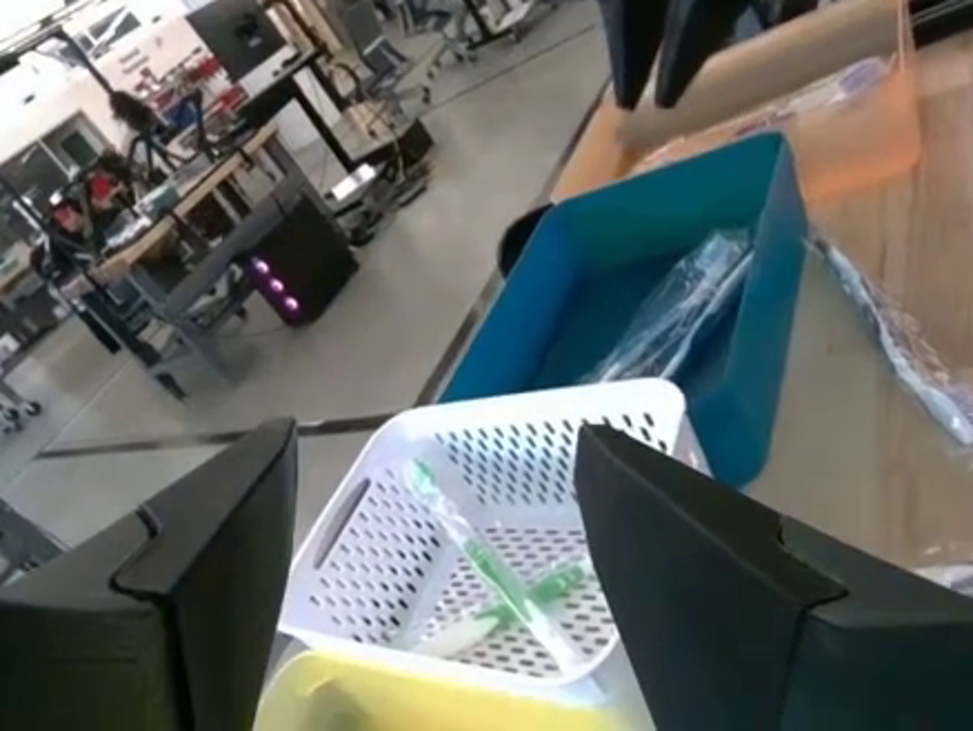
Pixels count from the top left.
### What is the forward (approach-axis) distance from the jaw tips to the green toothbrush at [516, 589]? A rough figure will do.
Something like 21 cm.

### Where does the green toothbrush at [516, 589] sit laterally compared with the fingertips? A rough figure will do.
That's 6 cm to the right.

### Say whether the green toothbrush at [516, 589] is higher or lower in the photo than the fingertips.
In the photo, the green toothbrush at [516, 589] appears lower than the fingertips.

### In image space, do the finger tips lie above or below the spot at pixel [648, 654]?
In the 2D image, the finger tips are above the spot at pixel [648, 654].

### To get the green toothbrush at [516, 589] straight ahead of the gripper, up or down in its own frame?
Go down.

